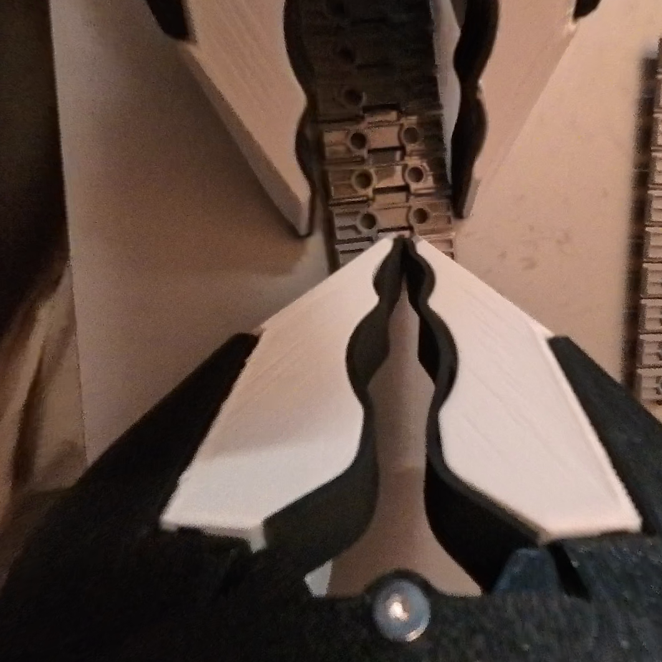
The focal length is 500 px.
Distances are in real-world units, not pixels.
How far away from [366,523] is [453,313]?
0.044 meters

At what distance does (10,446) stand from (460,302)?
250 mm

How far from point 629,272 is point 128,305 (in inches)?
6.46

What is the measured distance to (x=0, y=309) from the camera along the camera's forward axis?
0.751 feet

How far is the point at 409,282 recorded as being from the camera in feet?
0.413

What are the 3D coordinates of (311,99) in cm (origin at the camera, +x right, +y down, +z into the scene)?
(-0.5, -7.0, 14.7)

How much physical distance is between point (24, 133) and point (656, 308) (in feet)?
0.703

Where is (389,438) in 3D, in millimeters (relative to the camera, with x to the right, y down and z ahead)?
(22, 35, 173)

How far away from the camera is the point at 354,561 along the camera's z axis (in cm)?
18.2

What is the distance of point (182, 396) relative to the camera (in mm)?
89

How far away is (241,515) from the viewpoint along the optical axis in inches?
2.75

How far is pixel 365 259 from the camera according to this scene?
120mm

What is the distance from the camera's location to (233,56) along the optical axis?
0.101 m

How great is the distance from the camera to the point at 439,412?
0.261 feet

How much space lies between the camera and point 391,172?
149 mm

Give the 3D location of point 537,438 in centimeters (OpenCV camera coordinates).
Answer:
(3.2, 1.6, 7.3)
